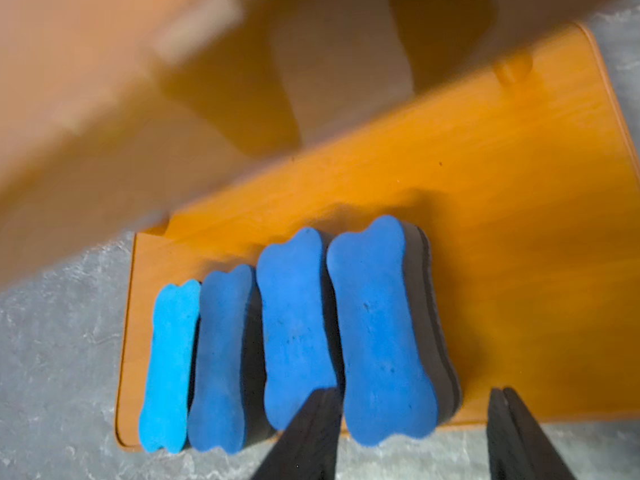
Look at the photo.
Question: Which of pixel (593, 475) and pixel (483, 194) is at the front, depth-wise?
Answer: Pixel (593, 475)

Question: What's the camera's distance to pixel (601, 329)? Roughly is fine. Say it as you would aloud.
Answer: Eleven centimetres

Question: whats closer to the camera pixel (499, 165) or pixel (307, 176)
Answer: Pixel (499, 165)

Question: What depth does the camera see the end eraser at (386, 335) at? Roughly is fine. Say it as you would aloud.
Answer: Twelve centimetres

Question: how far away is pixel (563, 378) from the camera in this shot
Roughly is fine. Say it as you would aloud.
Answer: Twelve centimetres

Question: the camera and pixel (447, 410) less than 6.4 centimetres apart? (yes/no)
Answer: No

